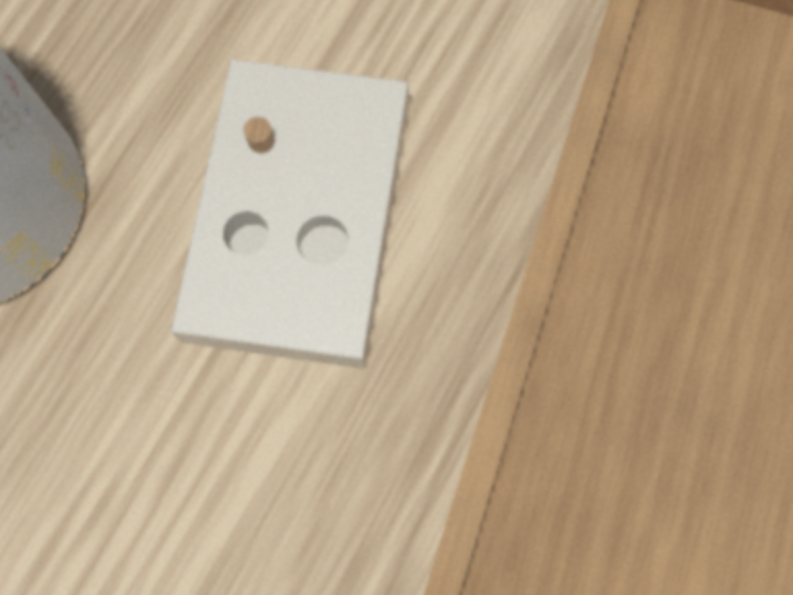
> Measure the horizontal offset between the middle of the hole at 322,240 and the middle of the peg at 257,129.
3.9 centimeters
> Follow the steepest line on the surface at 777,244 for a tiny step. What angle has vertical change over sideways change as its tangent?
0 degrees
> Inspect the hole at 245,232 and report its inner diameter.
1.4 centimeters
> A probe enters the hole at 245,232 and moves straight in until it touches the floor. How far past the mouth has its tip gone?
1.3 centimeters
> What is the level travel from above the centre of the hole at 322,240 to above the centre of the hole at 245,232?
2.4 centimeters
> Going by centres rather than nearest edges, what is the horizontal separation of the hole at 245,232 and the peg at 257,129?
3.1 centimeters
